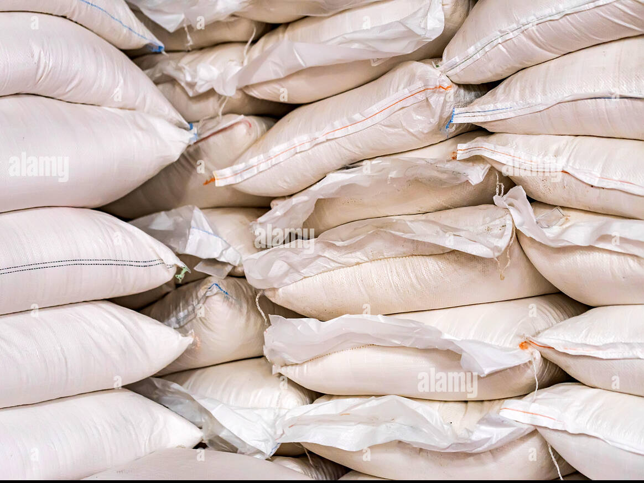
<question>How far is the bulging sack @ (424,350) from me, looking through this camera? In m, please.</question>
<answer>1.67 metres</answer>
